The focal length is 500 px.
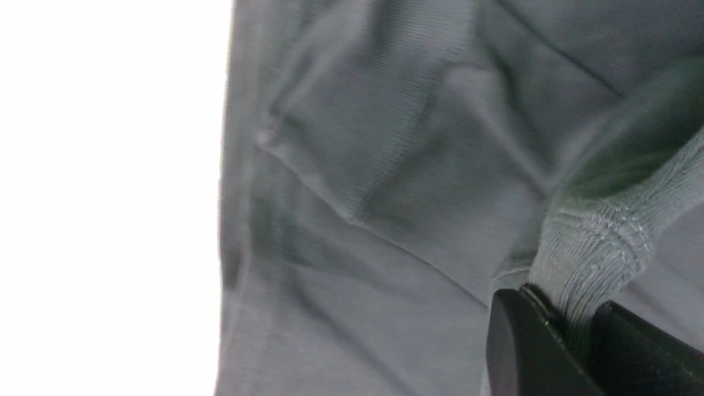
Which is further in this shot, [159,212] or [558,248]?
[159,212]

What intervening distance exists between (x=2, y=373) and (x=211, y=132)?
0.14 meters

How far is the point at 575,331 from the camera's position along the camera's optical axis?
0.347ft

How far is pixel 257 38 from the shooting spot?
187 mm

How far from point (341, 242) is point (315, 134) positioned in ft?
0.18

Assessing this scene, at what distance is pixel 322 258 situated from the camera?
240 millimetres

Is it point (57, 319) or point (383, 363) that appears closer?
point (57, 319)

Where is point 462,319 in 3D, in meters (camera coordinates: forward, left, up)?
(0.252, -0.055, -0.058)

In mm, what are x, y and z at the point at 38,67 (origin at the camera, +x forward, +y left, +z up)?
(170, 107, 47)

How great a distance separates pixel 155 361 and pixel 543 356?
0.20 meters

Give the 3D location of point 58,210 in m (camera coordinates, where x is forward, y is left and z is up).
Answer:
(0.193, 0.114, -0.002)

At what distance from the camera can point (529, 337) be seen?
0.09 m

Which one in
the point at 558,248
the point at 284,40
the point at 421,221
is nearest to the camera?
the point at 558,248

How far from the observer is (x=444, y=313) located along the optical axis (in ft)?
0.83

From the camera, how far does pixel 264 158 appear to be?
0.21 meters

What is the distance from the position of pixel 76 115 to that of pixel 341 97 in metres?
0.10

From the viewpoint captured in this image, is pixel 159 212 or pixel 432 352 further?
pixel 432 352

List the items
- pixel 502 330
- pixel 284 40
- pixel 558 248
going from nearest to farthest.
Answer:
pixel 502 330, pixel 558 248, pixel 284 40

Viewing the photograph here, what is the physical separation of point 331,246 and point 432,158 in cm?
6.3

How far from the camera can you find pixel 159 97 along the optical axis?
0.19 m

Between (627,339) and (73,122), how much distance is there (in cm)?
18.4

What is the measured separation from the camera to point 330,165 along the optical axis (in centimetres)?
22.1

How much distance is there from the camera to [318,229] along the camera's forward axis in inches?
9.24
